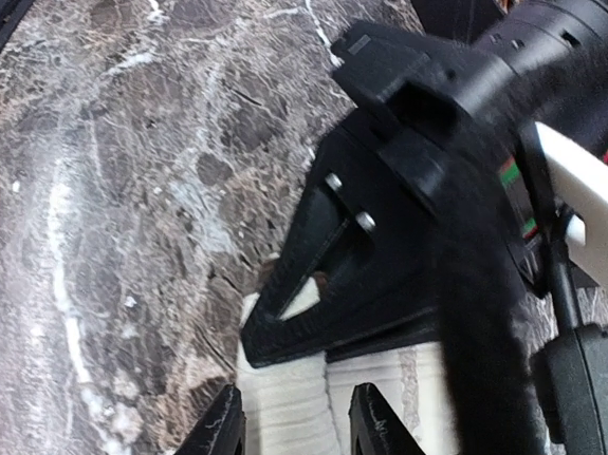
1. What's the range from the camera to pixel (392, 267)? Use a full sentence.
From where the picture was taken, pixel (392, 267) is about 8 centimeters away.
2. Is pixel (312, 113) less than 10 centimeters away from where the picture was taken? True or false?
False
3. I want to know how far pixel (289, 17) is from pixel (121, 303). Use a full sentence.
Taking depth into account, pixel (289, 17) and pixel (121, 303) are 21 centimeters apart.
